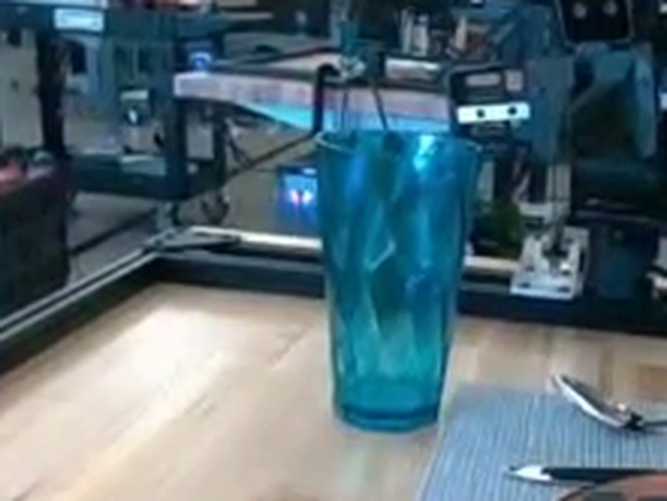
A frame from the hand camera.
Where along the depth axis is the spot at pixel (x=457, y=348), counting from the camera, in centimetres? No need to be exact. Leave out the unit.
68
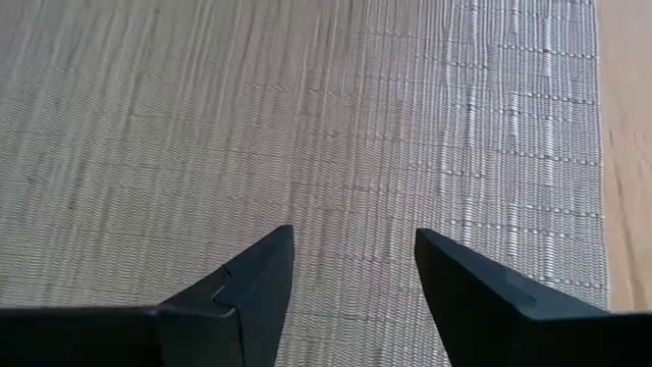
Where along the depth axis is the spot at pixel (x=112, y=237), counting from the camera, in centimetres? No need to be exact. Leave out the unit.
15
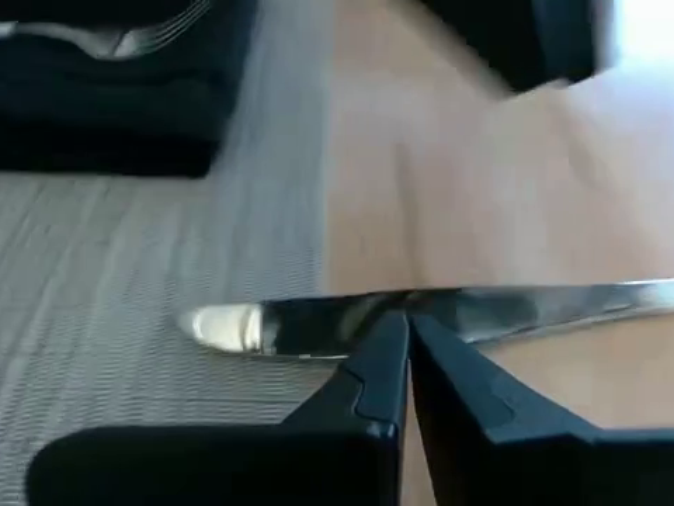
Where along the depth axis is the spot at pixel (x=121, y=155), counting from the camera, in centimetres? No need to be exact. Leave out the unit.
16
